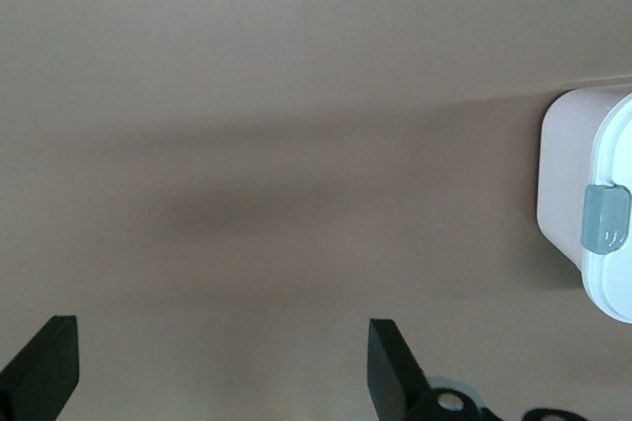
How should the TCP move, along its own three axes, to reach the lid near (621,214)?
Right by 34.0 centimetres, down by 2.7 centimetres, forward by 27.7 centimetres
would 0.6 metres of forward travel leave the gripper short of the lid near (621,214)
No
